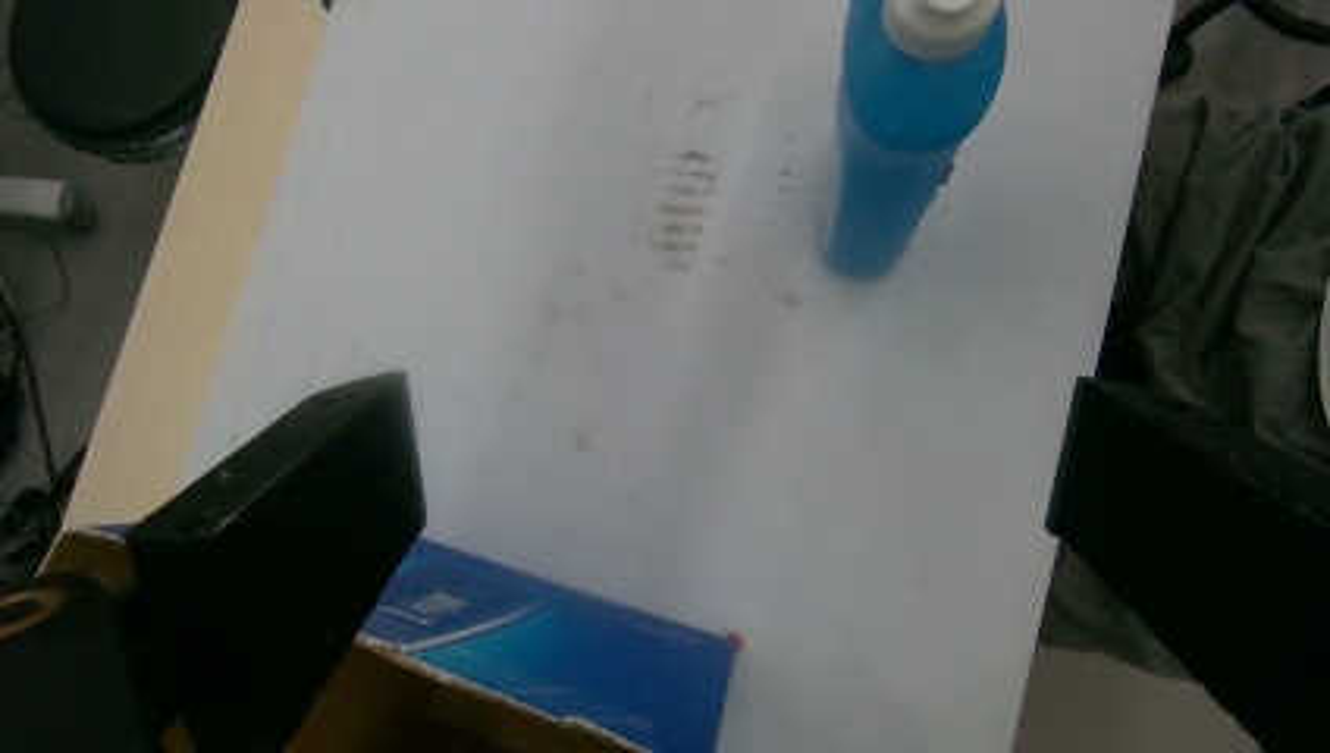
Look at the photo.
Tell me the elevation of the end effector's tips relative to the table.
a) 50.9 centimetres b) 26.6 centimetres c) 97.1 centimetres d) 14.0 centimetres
b
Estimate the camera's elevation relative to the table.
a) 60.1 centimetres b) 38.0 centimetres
b
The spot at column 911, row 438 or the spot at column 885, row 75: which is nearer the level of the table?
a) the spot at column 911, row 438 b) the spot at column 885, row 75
a
